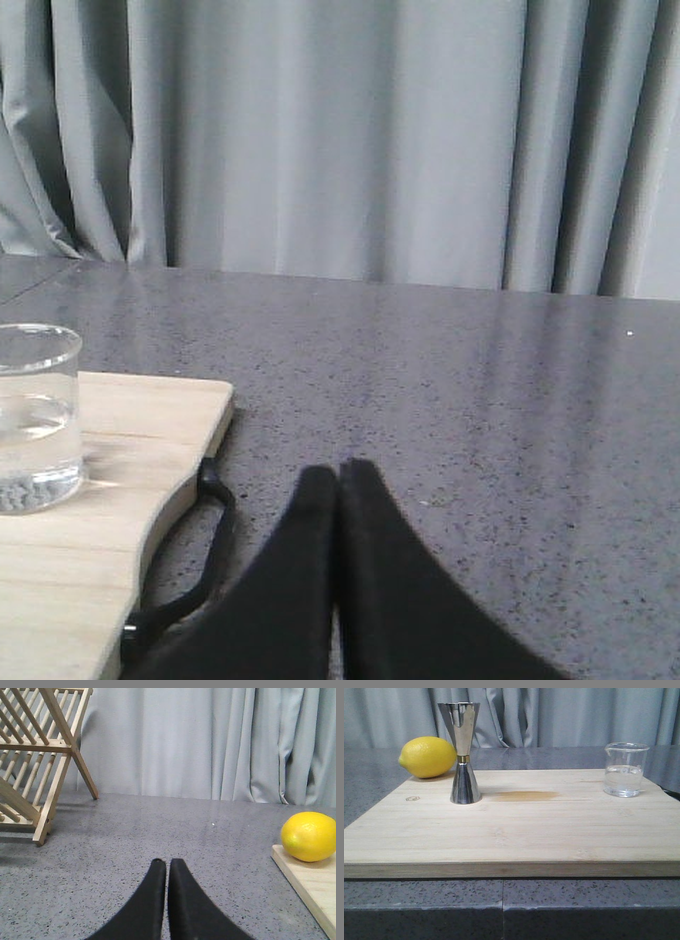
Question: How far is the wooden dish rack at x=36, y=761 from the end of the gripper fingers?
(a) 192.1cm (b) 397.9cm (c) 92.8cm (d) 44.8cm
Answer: (d)

